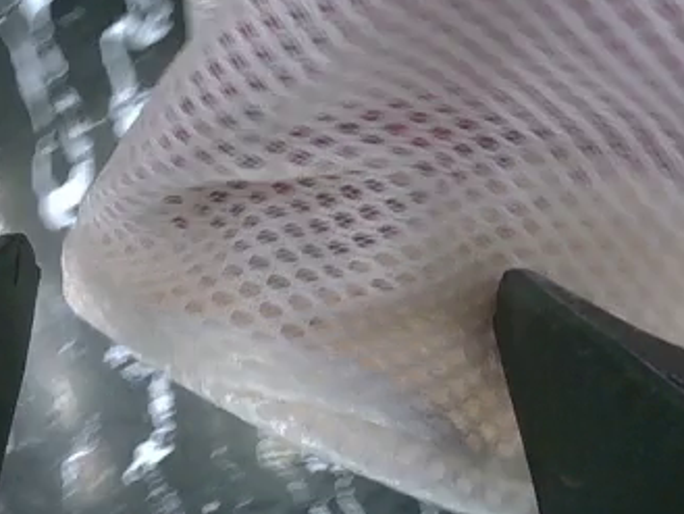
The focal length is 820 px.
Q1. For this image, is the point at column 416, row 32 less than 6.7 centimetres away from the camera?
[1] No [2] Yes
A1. 1

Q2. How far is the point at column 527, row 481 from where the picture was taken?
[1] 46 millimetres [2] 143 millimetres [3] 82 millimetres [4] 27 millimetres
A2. 2

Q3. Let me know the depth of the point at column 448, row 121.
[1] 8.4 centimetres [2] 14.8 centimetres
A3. 2

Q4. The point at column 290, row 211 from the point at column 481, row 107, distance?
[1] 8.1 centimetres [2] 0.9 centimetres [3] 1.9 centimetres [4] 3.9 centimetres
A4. 4

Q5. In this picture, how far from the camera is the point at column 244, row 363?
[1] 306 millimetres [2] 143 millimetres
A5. 2

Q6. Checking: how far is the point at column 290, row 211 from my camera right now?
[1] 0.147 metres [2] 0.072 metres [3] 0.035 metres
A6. 1

